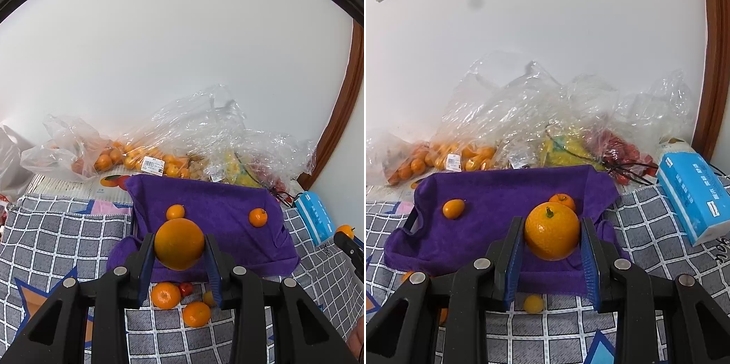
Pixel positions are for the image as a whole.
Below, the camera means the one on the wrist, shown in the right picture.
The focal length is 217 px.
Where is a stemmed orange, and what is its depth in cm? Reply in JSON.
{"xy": [552, 232], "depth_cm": 10.0}
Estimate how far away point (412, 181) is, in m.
0.451
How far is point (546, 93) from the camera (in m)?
0.373
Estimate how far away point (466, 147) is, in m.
0.456
